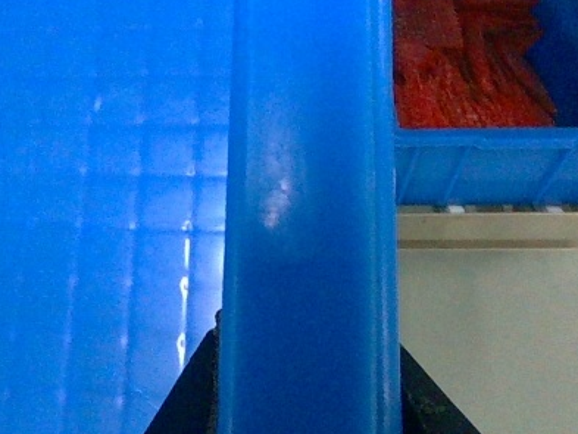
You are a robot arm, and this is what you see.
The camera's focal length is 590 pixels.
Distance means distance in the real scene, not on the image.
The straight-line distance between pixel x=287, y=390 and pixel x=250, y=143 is 2.7 cm.
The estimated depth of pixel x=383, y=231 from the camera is 6.6 cm.
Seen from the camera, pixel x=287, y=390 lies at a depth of 6.3 cm.
